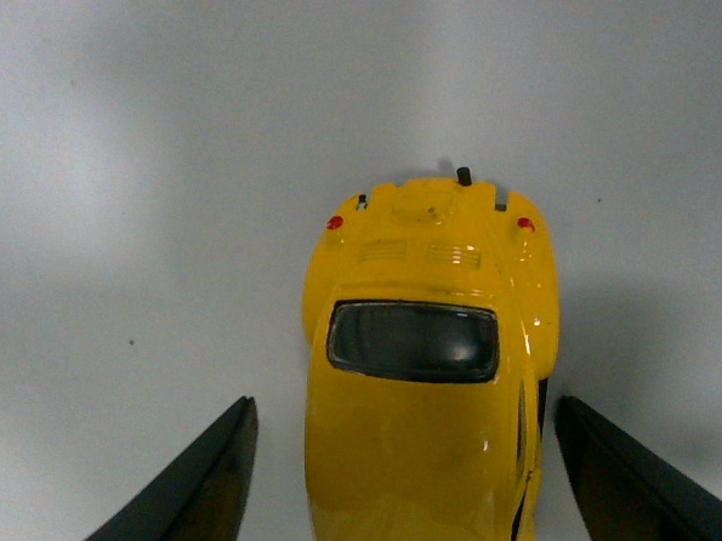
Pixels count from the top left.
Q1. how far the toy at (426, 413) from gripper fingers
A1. Close to 1.1 in.

